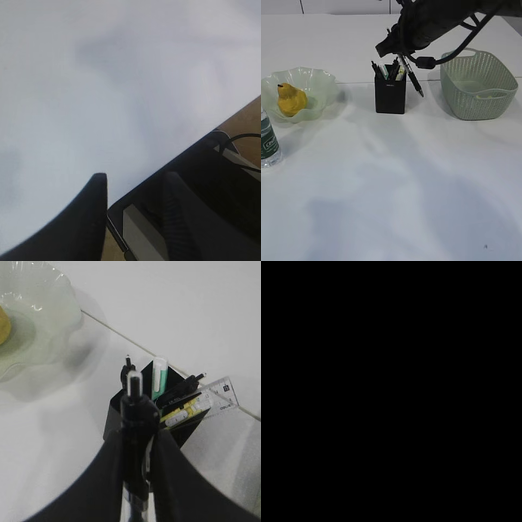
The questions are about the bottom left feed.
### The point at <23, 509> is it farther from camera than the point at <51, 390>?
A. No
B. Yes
A.

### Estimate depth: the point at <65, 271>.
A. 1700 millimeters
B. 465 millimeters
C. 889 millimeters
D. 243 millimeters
B.

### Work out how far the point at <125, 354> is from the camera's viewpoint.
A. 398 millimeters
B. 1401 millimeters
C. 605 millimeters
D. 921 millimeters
A.

